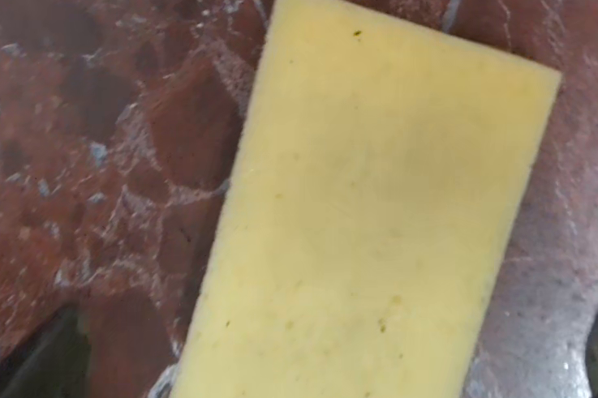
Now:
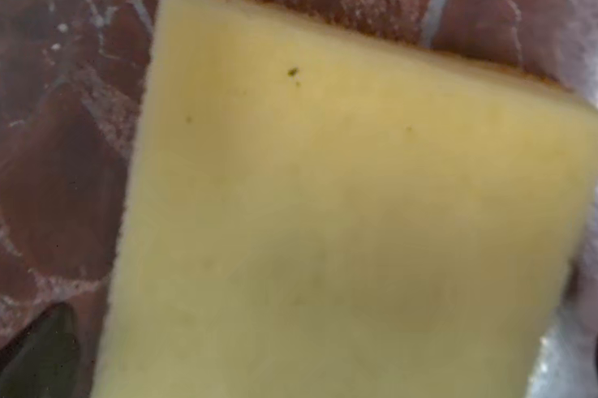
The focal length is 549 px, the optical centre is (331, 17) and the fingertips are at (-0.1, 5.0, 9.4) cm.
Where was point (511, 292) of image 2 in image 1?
[492, 185]
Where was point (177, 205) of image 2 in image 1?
[280, 116]
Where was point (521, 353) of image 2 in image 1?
[498, 228]
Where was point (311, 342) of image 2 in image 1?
[360, 214]
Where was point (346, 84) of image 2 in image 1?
[389, 42]
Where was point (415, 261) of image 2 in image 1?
[430, 160]
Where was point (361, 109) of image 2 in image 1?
[398, 58]
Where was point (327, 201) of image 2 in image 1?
[374, 118]
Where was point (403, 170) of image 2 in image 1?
[424, 99]
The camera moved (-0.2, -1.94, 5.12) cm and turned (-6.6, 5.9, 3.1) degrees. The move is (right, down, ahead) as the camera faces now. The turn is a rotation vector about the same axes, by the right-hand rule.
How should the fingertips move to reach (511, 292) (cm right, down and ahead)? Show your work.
In image 1: (492, 185)
Lens distortion: small
Corrected for the turn = (492, 185) rotated by (6.6, -5.9, -3.1) degrees = (435, 108)
Disparity in y = 108 − 292 = -184 px
Pixels from centre = 108 − 17 = 91 px
Depth = (focal length × move down − pixels from centre × move ahead) ÷ disparity = (549 × (-1.94) − 91 × 5.12) ÷ (-184) = (-1065.06 − 465.92) ÷ (-184) = -1530.98 ÷ (-184) = 8.3 cm
Right of the camera ≈ 2.8 cm
Down from the camera ≈ 3.9 cm
Offset = (right, down, depth) − fingertips = (2.8, 3.9, 8.3) − (-0.1, 5.0, 9.4) = (2.9, -1.1, -1.1) cm
Would closing now pinch that exact spot? maybe
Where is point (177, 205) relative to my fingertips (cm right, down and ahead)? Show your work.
In image 1: (280, 116)
Lens distortion: small
Corrected for the turn = (280, 116) rotated by (6.6, -5.9, -3.1) degrees = (227, 57)
Disparity in y = 57 − 205 = -148 px
Pixels from centre = 57 − 17 = 40 px
Depth = (focal length × move down − pixels from centre × move ahead) ÷ disparity = (549 × (-1.94) − 40 × 5.12) ÷ (-148) = (-1065.06 − 204.8) ÷ (-148) = -1269.86 ÷ (-148) = 8.6 cm
Right of the camera ≈ -2.4 cm
Down from the camera ≈ 2.8 cm
Offset = (right, down, depth) − fingertips = (-2.4, 2.8, 8.6) − (-0.1, 5.0, 9.4) = (-2.3, -2.2, -0.8) cm
Would closing now pinch that exact spot? no
